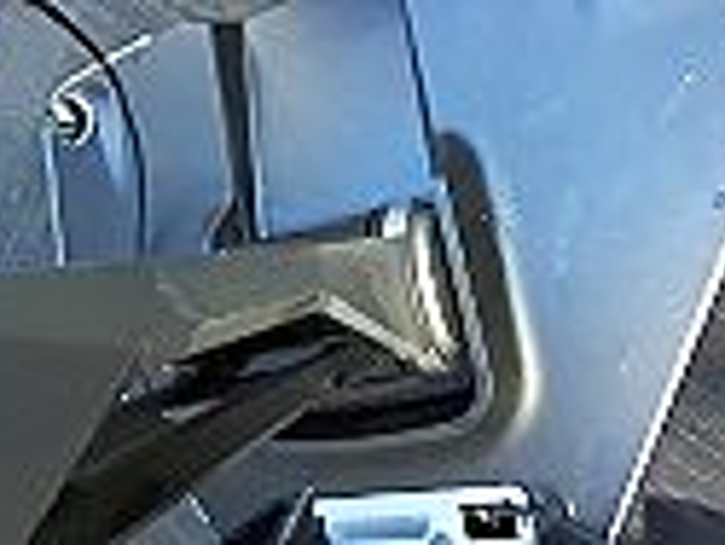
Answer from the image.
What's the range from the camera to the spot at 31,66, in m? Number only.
0.901
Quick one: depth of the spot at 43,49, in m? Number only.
0.890
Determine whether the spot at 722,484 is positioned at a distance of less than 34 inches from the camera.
yes
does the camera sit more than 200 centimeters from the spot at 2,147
no
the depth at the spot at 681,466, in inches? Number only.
22.5
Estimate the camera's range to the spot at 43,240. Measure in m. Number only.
0.956
